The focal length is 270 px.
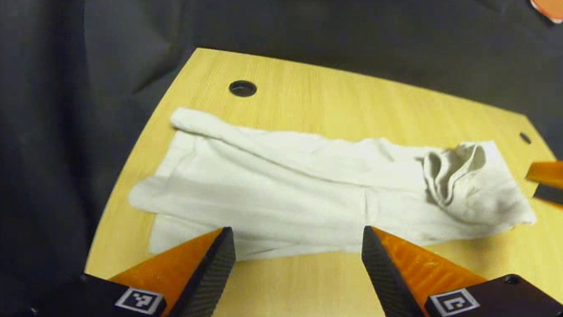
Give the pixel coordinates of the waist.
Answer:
(455,171)

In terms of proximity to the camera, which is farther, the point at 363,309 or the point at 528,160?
the point at 528,160

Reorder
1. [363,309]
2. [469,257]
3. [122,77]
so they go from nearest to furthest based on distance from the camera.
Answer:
[363,309]
[469,257]
[122,77]

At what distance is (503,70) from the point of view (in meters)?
0.541

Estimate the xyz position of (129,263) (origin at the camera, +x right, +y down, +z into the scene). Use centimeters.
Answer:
(-19.6, 16.1, 28.5)

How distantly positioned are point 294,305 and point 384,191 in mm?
249

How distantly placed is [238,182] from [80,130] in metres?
0.486

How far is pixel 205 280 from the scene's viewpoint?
10.5 cm

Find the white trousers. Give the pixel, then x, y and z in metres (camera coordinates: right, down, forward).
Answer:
[317,192], at (0.054, 0.060, 0.405)

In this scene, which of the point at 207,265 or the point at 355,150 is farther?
the point at 355,150

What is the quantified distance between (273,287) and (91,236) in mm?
822

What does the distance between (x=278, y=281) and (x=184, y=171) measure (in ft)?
0.732

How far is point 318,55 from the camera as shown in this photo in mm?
615

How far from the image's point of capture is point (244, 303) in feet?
0.922

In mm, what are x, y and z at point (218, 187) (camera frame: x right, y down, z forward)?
(-92, 50, 384)

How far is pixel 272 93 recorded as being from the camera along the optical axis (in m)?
0.560

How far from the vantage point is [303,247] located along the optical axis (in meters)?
0.342

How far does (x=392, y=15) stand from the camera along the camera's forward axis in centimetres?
47.2

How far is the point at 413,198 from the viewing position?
41.1cm
